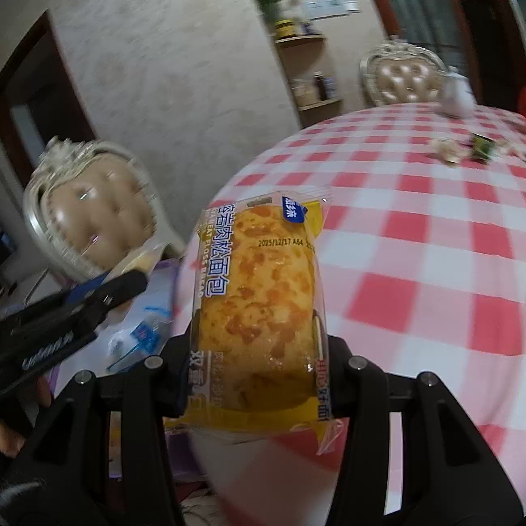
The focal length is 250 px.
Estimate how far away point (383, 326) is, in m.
0.163
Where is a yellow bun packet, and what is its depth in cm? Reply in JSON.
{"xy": [258, 375], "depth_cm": 7.7}
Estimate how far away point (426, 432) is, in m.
0.043
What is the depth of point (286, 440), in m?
0.123
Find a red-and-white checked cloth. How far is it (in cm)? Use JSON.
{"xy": [449, 271], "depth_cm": 17.1}
